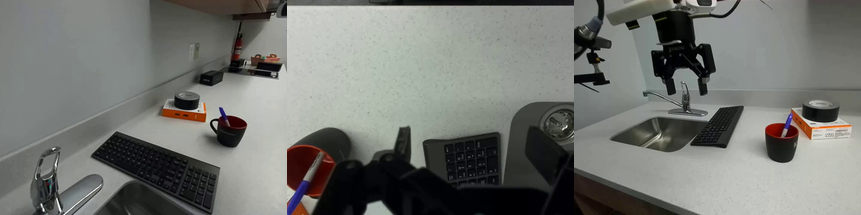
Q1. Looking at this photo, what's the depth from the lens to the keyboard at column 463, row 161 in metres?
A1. around 0.398 meters

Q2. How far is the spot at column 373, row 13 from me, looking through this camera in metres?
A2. around 0.336 meters

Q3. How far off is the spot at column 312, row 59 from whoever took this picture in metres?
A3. around 0.358 meters

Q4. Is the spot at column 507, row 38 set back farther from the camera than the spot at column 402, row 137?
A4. yes

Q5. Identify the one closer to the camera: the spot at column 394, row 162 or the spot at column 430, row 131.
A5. the spot at column 394, row 162

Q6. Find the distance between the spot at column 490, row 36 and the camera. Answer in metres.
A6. around 0.347 meters

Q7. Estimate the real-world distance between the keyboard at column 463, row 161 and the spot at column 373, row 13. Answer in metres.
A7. around 0.291 meters

